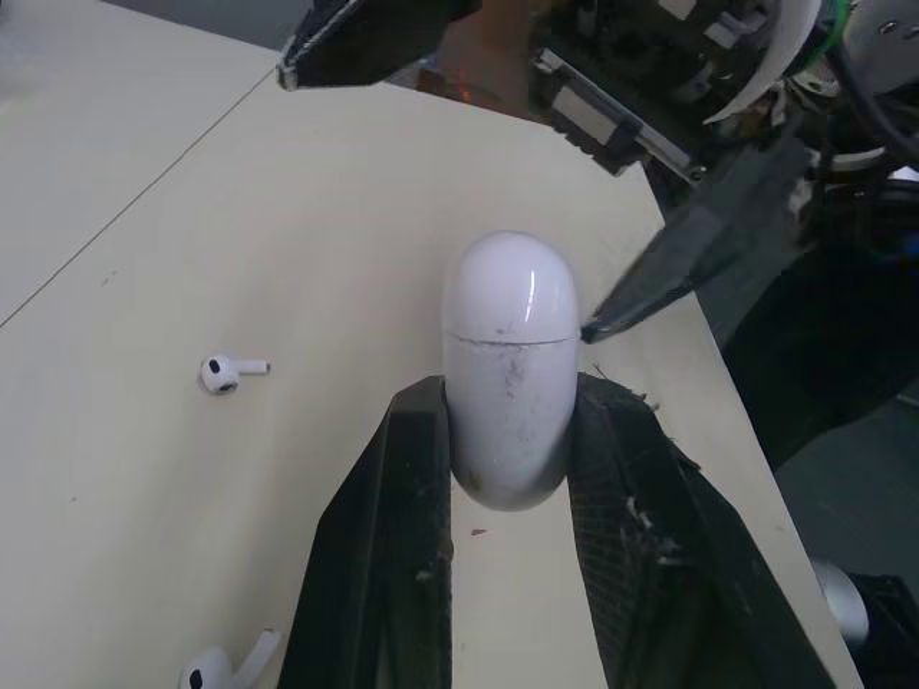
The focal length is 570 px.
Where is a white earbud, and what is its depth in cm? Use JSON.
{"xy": [221, 372], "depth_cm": 24.4}
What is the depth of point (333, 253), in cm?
34.8
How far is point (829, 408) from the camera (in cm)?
83.5
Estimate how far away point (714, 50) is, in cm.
12.6
